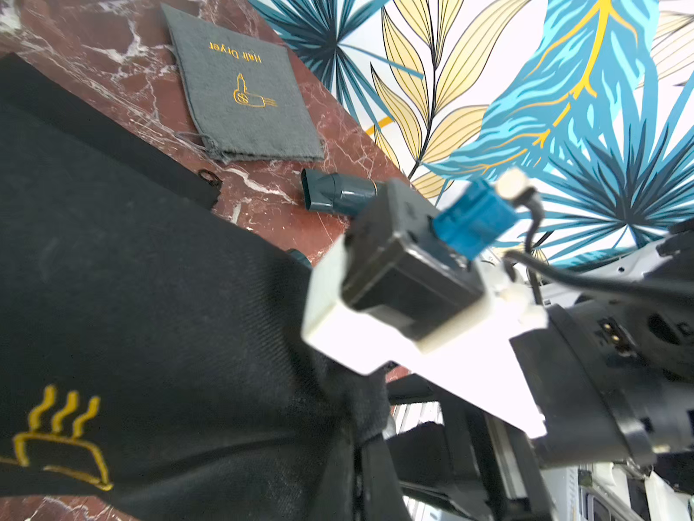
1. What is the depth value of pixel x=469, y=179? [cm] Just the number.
67
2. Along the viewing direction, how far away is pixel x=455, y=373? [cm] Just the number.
9
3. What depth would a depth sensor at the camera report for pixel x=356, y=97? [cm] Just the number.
67
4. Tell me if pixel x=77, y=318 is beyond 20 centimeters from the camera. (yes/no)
No
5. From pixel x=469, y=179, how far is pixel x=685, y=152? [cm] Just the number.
35
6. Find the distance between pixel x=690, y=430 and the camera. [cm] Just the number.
10
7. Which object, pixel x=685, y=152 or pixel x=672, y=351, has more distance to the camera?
pixel x=685, y=152
